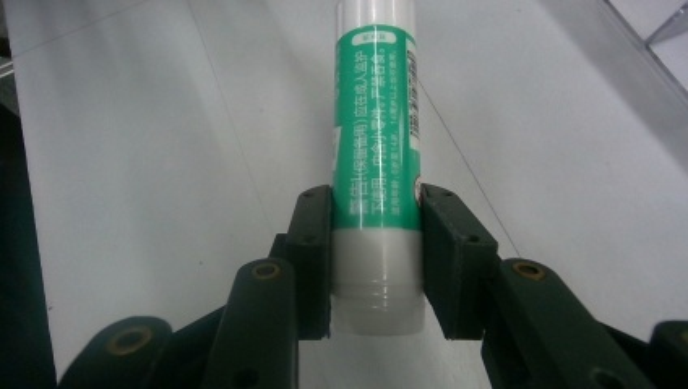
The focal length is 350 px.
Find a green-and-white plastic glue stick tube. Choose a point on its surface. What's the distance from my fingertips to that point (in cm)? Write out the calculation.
Where the fingertips would meet: pixel (371, 214), depth ≈ 11.2 cm
Green-and-white plastic glue stick tube: pixel (378, 303), depth ≈ 7.6 cm
Ahead = object depth - fingertip depth = 7.6 - 11.2 = -3.6 cm
Right of the fingertips ≈ -0.1 cm
Down from the fingertips ≈ 1.7 cm
Total distance = √(ahead² + right² + down²) = √((-3.6)² + (-0.1)² + 1.7²) = 4.0 cm
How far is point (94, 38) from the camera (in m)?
0.197
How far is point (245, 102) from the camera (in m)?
0.175
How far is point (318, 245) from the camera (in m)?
0.069
